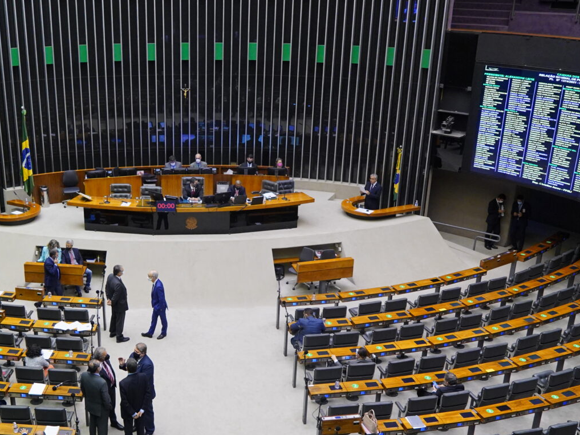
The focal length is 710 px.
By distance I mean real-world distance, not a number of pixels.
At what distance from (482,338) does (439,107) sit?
7.74 metres

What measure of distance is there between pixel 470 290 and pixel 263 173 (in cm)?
685

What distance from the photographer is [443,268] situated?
52.3ft

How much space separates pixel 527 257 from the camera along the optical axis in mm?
15898

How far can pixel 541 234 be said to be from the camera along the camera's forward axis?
18.7 meters

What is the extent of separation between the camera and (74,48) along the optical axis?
58.3 feet

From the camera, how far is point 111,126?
734 inches

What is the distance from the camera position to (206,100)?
752 inches

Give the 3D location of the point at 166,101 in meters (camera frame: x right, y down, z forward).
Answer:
(-3.32, -3.10, 18.91)

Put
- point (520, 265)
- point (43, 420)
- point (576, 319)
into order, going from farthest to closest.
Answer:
point (520, 265), point (576, 319), point (43, 420)

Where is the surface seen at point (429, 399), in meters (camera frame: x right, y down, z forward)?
(1.78, 2.36, 9.34)

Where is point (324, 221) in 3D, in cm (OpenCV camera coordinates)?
(76, 10, 1638)

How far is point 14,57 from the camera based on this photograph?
17029 millimetres

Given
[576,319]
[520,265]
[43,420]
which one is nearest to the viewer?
[43,420]

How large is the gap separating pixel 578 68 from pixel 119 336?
393 inches

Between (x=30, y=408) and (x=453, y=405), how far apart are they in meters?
5.53

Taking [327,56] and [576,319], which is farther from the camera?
[327,56]

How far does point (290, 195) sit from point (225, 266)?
2624 mm

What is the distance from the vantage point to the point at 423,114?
18.1 metres

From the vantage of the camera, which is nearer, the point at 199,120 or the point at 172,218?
the point at 172,218

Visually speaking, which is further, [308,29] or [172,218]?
[308,29]

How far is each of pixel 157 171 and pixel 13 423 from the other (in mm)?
9970

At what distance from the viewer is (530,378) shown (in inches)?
396
